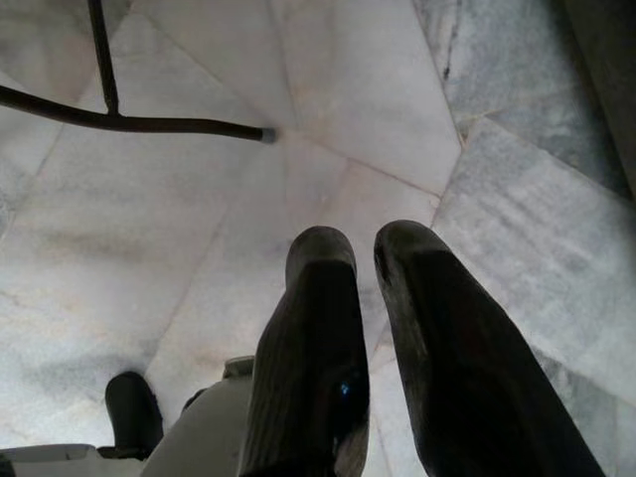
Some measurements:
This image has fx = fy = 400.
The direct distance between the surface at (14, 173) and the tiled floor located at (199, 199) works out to 32.3cm.
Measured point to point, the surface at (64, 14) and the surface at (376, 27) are 55.5cm apart.
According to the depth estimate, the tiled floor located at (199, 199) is 67.7cm from the camera.
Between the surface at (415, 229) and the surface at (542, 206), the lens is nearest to the surface at (415, 229).
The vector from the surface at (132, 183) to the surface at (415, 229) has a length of 68.3cm.
